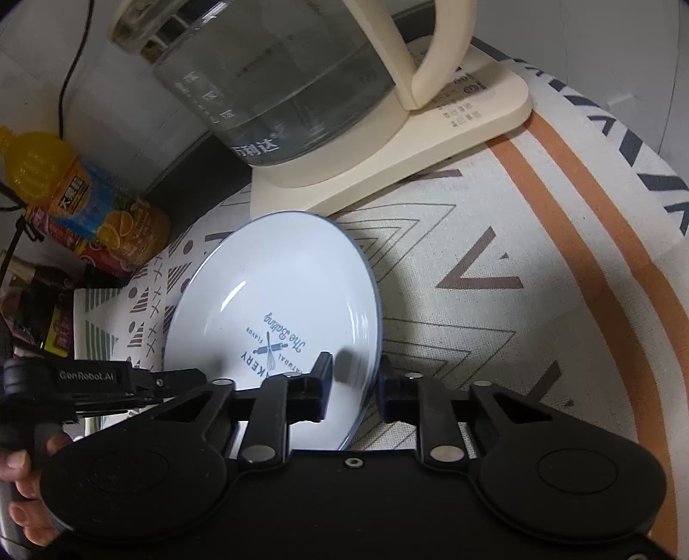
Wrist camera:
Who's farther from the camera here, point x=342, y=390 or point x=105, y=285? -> My answer is point x=105, y=285.
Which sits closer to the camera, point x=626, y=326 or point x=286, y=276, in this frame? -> Point x=626, y=326, I think.
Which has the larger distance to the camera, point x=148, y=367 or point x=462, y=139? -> Point x=148, y=367, by depth.
